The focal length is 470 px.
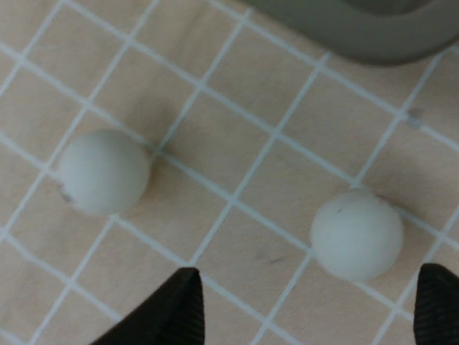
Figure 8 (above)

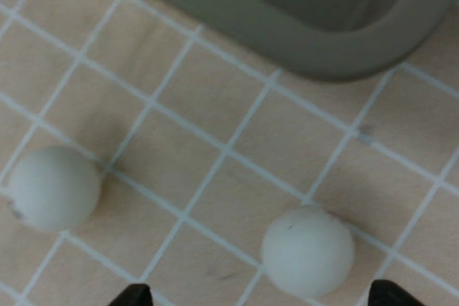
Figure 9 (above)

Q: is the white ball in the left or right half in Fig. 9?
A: right
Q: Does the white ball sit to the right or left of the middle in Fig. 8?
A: right
